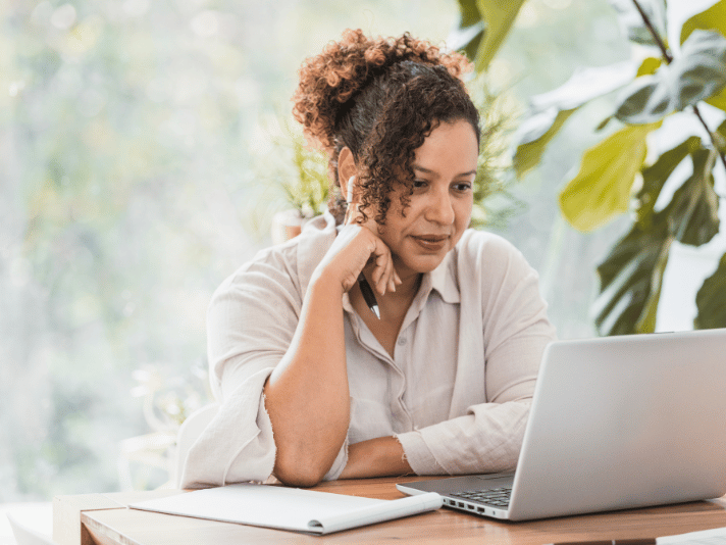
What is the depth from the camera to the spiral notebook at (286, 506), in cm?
192.3
